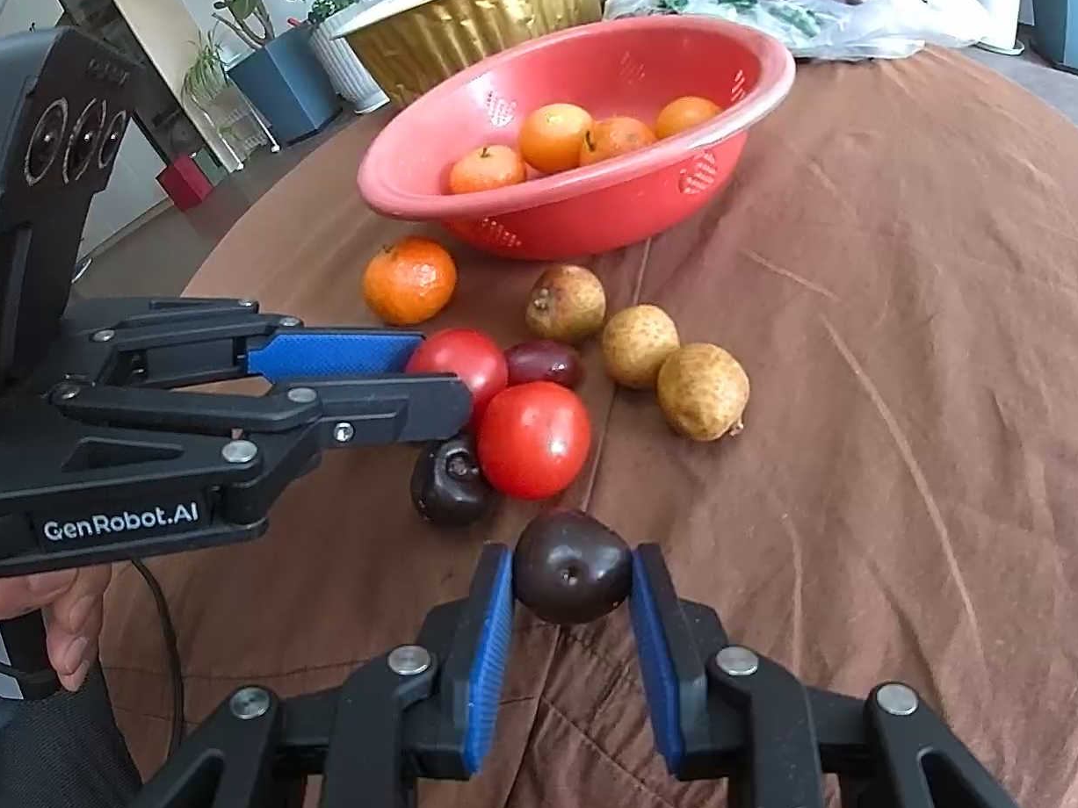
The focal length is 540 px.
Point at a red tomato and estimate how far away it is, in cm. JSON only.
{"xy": [535, 430], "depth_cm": 14.3}
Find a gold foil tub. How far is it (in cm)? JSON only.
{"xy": [418, 46], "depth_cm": 31.0}
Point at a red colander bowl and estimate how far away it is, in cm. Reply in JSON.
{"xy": [633, 66], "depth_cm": 25.1}
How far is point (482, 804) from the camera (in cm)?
11.1
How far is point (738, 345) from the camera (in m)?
0.169
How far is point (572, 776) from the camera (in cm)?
11.2
